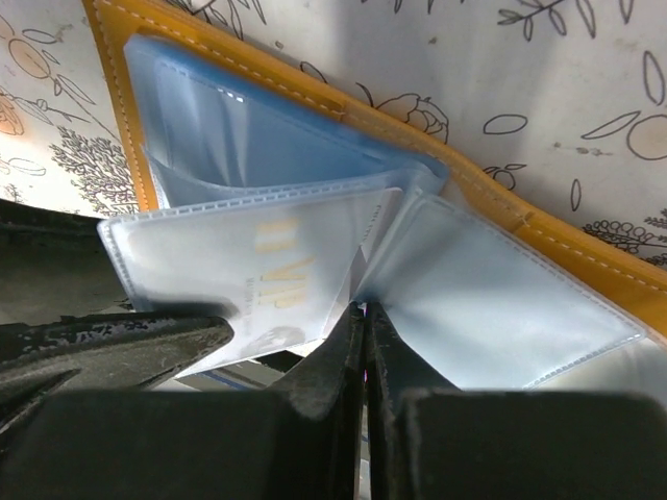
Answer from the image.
The camera is separated from the surface at column 657, row 167 by 7.7cm.
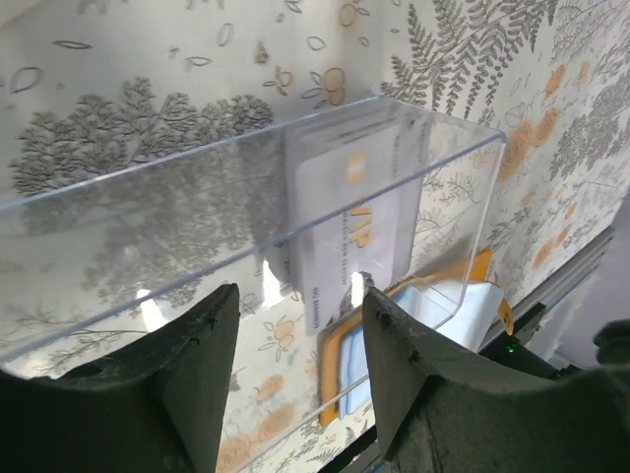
The camera is separated from the surface at column 564, row 97 by 32.4cm.
